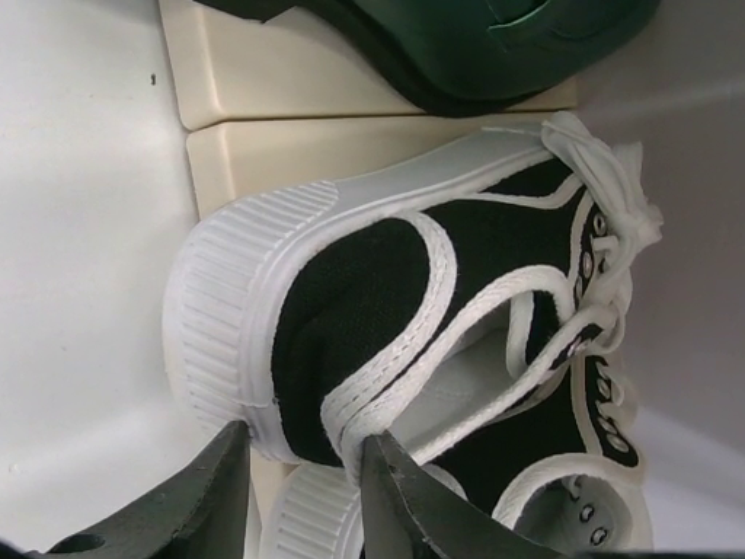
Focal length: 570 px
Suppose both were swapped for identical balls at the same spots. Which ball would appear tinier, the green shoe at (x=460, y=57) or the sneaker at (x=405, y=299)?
The green shoe

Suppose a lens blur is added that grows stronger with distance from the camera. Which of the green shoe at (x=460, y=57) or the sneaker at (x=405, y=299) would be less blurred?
The sneaker

